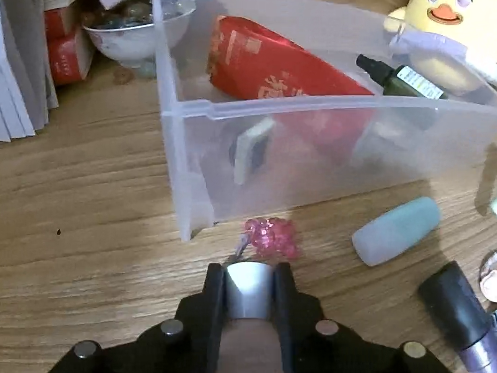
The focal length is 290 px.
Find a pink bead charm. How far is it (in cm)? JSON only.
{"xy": [271, 237], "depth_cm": 14.8}
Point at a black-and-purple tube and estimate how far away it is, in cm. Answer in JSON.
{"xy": [462, 324], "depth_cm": 10.3}
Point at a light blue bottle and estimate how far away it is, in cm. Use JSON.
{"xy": [396, 230], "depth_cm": 14.5}
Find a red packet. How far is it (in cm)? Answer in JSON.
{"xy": [278, 66], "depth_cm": 17.7}
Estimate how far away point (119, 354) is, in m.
0.069
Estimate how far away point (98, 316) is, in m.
0.112
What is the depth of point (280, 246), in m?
0.146
